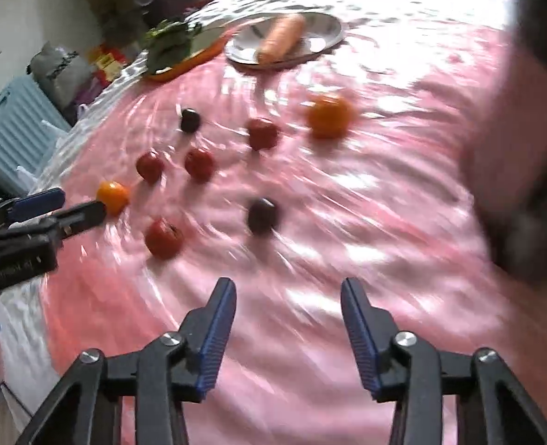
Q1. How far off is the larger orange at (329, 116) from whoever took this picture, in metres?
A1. approximately 0.240 m

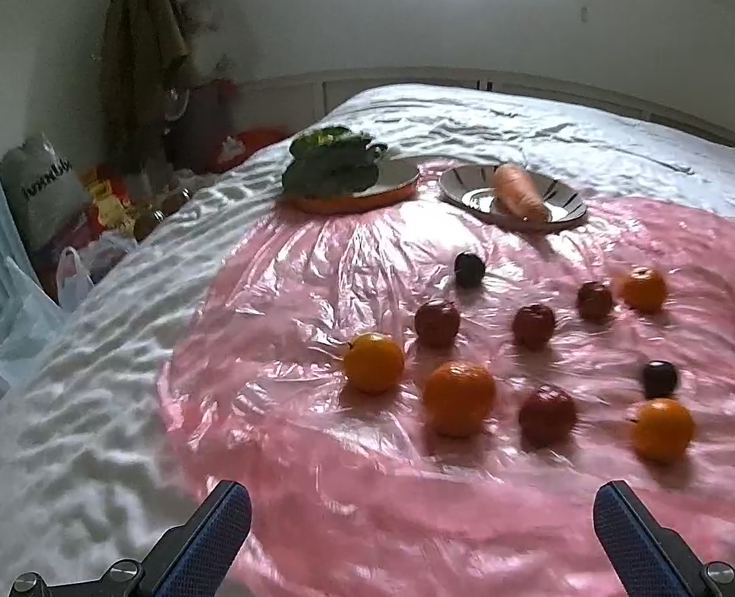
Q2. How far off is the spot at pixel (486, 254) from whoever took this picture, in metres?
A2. approximately 0.363 m

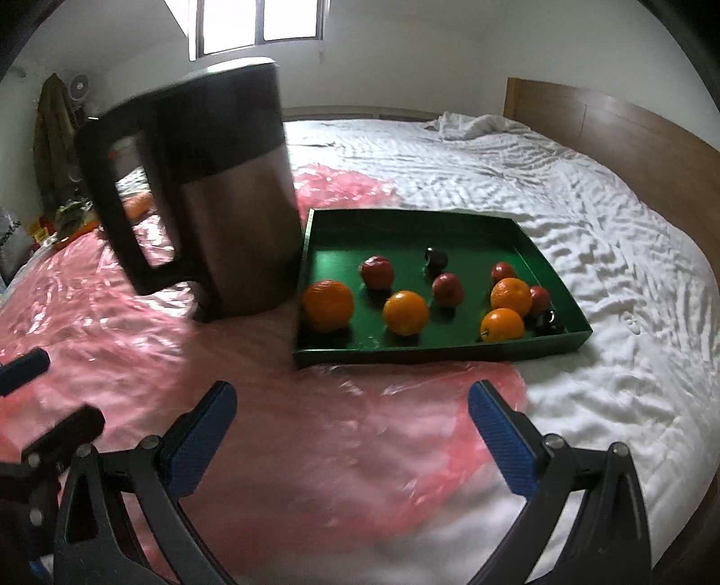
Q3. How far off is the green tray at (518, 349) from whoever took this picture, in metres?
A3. approximately 0.207 m

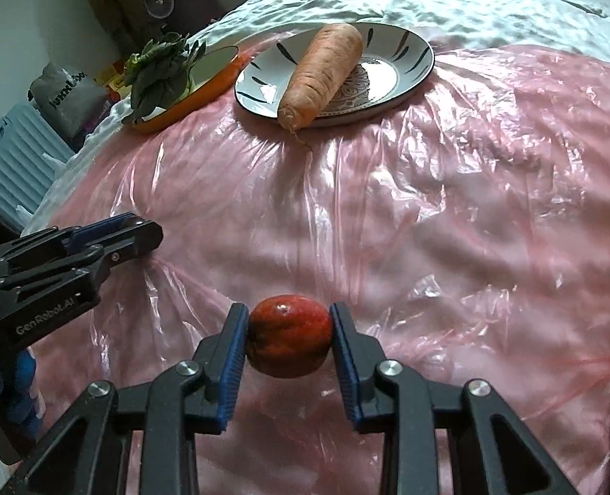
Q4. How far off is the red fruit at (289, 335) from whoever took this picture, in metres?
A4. approximately 0.102 m

